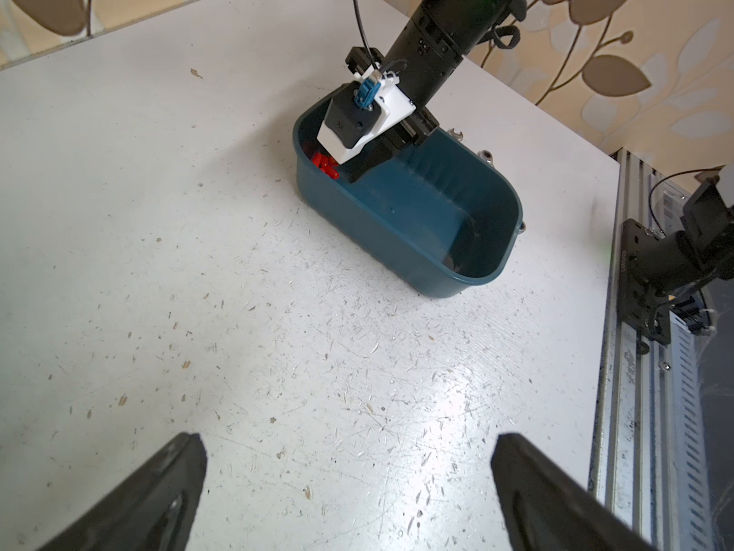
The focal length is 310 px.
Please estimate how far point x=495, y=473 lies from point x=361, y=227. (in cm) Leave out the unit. 24.0
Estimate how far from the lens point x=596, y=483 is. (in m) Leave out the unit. 0.307
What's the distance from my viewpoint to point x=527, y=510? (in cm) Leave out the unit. 8.3
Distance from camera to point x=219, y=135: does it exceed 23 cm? Yes
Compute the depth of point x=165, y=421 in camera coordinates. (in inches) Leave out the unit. 8.6
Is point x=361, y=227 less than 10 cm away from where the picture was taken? No
